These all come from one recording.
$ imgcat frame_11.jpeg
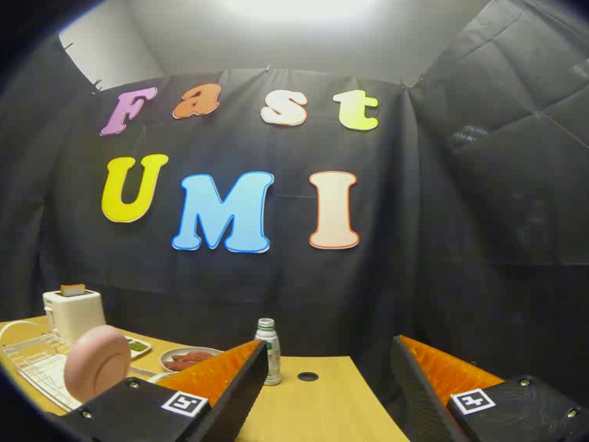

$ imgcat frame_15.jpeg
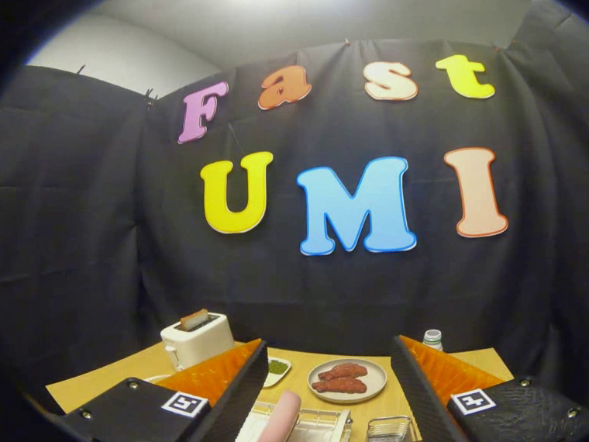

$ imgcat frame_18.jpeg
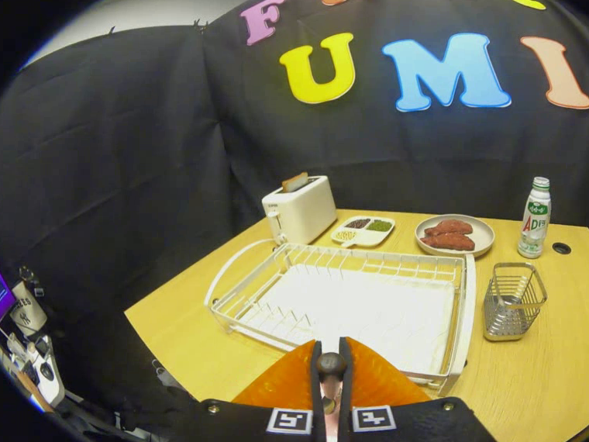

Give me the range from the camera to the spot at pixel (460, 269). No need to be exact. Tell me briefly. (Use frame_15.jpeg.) 588 mm from the camera.
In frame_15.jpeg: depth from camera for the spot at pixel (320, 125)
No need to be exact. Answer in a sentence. I'd say 808 mm.
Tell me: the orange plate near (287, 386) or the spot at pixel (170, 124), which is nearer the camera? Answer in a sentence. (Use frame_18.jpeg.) Pretty sure it's the orange plate near (287, 386).
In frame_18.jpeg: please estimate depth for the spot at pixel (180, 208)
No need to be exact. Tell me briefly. Depth: 1071 mm.
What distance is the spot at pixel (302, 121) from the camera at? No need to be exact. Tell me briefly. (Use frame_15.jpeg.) About 834 mm from the camera.
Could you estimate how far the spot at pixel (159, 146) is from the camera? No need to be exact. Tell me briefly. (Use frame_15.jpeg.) Close to 1077 mm.
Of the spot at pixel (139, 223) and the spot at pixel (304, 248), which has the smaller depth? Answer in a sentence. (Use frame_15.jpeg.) The closer one is the spot at pixel (304, 248).
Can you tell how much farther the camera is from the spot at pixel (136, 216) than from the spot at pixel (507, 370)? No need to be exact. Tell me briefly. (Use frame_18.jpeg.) by 768 mm
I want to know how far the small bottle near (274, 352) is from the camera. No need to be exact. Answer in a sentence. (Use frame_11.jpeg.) It's roughly 495 mm from the lens.
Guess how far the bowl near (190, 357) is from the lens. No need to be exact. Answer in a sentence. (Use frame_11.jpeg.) It's roughly 551 mm from the lens.
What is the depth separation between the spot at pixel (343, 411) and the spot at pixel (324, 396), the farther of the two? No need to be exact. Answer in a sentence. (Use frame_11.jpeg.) The spot at pixel (324, 396) is farther by 65 mm.
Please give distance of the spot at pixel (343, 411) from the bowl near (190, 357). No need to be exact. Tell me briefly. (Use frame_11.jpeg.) Roughly 431 mm in a straight line.
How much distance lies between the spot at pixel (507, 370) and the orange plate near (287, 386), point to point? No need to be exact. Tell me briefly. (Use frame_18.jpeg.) approx 323 mm
